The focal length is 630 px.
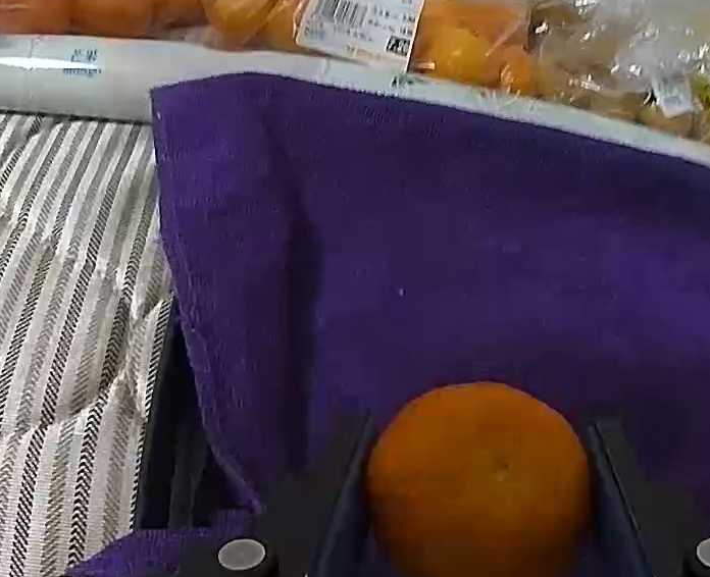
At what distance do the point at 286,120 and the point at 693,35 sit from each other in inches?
8.29

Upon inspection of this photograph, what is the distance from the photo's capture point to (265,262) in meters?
0.169

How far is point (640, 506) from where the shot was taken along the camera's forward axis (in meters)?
0.080

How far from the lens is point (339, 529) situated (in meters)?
0.086

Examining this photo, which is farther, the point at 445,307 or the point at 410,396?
the point at 445,307

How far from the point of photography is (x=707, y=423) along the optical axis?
183 mm

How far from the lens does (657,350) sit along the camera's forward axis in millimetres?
201

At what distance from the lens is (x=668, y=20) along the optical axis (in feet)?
0.872

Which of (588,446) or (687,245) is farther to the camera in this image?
(687,245)

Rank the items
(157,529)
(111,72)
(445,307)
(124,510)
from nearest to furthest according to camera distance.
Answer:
(157,529)
(124,510)
(445,307)
(111,72)

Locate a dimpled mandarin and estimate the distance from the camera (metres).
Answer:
(479, 493), 0.092 metres

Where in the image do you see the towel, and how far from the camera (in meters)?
[592,262], 0.222 meters

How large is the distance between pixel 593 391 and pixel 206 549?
143 millimetres

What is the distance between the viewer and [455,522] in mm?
92

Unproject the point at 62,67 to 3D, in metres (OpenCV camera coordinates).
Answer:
(-0.119, -0.084, 0.218)

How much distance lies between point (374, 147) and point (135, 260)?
9.0cm

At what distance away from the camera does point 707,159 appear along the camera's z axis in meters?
0.237

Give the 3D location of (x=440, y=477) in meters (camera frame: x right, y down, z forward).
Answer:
(0.013, 0.030, 0.095)

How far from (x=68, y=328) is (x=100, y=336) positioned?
0.037 ft
